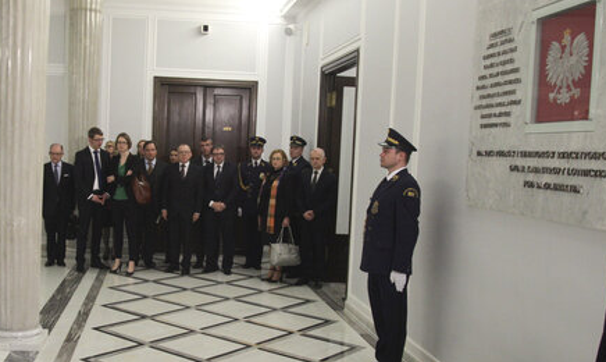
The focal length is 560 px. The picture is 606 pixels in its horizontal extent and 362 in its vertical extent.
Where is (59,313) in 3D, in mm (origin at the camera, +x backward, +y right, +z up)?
(-4527, -2090, -1139)

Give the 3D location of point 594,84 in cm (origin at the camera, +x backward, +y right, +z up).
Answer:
(-252, 117, 40)

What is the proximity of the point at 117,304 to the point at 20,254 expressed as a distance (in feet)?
4.90

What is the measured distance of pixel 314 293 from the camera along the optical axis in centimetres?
615

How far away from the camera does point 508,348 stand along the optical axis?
3.08 metres

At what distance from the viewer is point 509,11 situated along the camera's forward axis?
3081mm

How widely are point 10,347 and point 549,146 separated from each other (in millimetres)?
3533

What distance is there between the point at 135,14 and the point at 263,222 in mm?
3566

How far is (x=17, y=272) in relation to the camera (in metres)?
3.67

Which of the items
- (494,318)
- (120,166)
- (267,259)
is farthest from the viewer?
(267,259)

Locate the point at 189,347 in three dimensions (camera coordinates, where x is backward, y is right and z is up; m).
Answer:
(-4.07, -0.85, -1.22)

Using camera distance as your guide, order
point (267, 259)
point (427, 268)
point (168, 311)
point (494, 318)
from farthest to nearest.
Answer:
point (267, 259)
point (168, 311)
point (427, 268)
point (494, 318)

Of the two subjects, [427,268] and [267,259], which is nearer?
[427,268]

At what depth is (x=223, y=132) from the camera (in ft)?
26.5

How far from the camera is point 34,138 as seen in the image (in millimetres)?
3650

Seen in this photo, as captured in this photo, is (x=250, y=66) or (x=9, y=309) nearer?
(x=9, y=309)

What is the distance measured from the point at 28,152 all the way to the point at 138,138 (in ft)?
13.6

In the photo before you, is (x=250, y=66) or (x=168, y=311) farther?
(x=250, y=66)

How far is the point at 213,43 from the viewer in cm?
792

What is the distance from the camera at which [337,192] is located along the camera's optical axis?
6.20 metres

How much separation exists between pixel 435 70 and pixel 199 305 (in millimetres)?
2965

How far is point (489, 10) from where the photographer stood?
3.24 meters

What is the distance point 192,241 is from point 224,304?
5.15 ft
